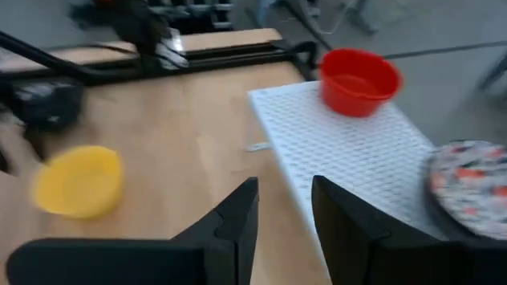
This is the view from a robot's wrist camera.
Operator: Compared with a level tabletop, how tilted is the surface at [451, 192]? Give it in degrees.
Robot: 9 degrees
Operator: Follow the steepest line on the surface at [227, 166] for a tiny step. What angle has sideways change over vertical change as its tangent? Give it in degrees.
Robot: 90 degrees
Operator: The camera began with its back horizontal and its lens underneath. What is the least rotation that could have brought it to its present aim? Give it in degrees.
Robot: 40 degrees
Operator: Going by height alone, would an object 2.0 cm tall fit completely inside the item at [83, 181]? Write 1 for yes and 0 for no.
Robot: 1
